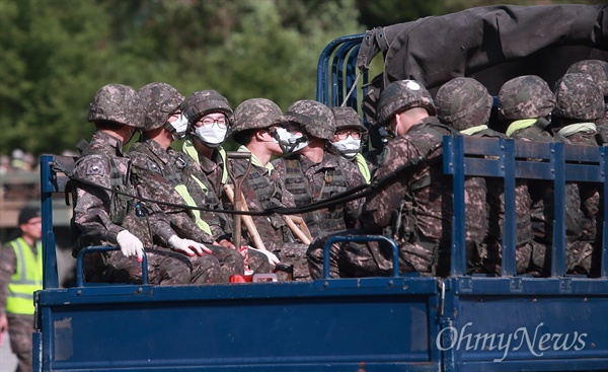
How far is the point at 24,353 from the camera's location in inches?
983

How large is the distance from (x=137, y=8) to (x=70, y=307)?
64.7m

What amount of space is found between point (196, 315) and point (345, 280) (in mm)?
1040

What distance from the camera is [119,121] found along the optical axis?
1677 cm

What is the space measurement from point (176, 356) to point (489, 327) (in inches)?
71.7

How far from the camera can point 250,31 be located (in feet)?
218

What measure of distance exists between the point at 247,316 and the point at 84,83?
53737 mm

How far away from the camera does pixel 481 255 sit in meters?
14.7

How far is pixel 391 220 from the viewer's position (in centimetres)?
1475

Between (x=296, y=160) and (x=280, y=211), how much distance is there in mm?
4739

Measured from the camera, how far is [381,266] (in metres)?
14.6

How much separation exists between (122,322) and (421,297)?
206 centimetres

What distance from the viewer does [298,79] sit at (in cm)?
6400

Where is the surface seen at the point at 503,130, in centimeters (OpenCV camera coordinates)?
(135, -38, 1792)

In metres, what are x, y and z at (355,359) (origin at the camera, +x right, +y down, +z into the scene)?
(0.27, 0.91, 13.89)

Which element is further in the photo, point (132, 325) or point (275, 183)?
point (275, 183)

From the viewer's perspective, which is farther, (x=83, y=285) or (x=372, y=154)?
(x=372, y=154)

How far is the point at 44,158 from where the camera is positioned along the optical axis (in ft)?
52.4

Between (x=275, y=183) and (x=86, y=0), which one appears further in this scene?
(x=86, y=0)

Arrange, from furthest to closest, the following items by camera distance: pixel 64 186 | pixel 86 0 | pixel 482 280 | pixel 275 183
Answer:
pixel 86 0, pixel 275 183, pixel 64 186, pixel 482 280

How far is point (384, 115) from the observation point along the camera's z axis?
50.7ft

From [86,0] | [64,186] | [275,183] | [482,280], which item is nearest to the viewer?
[482,280]

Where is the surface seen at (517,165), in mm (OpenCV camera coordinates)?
(1184, -112, 14617)
